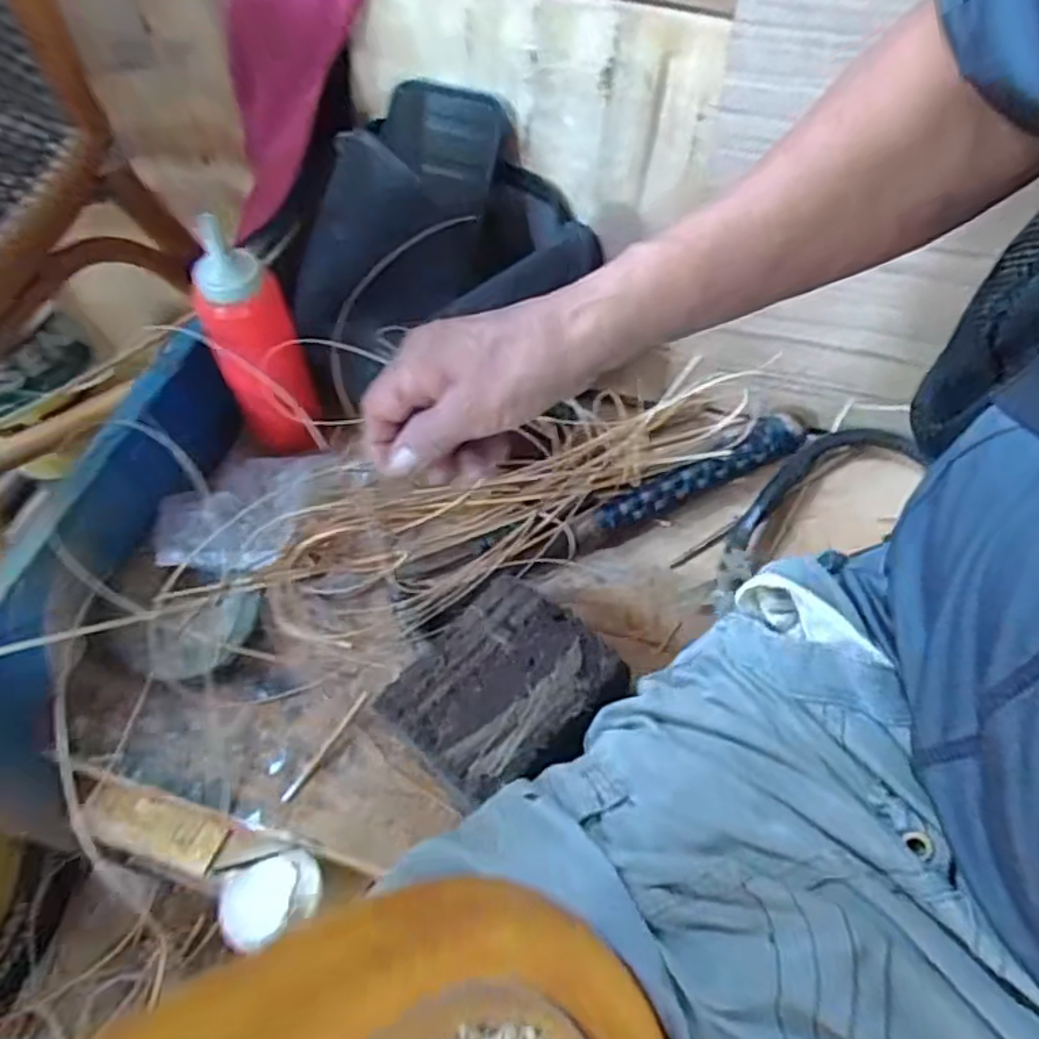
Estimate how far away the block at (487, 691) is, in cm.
41.7
